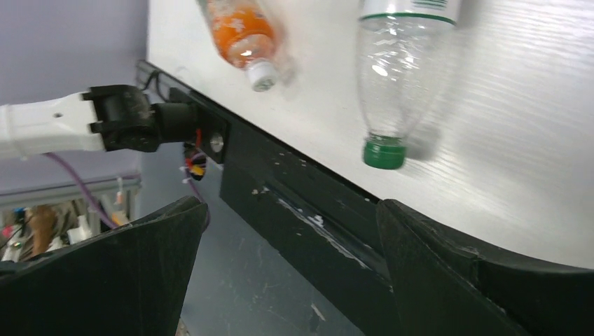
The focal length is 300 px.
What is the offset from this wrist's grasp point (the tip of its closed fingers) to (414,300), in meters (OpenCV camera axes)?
(0.044, 0.029, -0.045)

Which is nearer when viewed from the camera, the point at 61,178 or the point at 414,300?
the point at 414,300

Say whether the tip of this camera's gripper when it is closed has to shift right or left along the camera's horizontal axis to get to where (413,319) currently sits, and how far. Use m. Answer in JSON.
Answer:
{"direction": "right", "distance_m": 0.044}

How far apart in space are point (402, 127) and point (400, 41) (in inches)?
2.23

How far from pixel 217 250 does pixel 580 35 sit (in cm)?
50.2

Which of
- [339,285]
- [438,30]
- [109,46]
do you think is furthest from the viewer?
[109,46]

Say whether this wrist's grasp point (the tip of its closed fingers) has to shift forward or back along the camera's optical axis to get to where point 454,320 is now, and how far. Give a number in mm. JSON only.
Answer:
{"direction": "back", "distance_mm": 71}

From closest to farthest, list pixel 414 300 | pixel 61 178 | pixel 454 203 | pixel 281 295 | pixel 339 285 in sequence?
pixel 414 300 → pixel 454 203 → pixel 339 285 → pixel 281 295 → pixel 61 178

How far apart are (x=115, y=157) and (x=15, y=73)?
0.243 metres

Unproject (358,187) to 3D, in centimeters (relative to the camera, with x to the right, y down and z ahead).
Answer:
(6.2, 2.0, 29.4)

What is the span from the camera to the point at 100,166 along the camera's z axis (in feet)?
2.325

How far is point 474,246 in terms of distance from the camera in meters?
0.085

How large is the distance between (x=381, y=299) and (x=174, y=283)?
22.8 centimetres

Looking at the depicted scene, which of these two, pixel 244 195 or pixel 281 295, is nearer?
pixel 281 295

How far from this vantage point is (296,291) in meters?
0.375

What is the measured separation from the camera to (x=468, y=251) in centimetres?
8.0

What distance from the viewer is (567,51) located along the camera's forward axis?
0.566ft

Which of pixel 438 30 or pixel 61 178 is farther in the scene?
pixel 61 178

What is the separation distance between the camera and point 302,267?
360 millimetres

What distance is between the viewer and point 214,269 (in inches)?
21.01

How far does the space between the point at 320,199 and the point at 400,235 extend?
21.2 centimetres

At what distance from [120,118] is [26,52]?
1.122ft

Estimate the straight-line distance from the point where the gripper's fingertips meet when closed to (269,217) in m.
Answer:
0.253

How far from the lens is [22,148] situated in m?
0.352

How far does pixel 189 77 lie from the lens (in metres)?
0.513

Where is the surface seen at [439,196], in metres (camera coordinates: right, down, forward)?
(0.114, 0.023, 0.236)

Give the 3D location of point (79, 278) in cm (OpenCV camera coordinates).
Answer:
(-4.6, 2.4, 6.4)
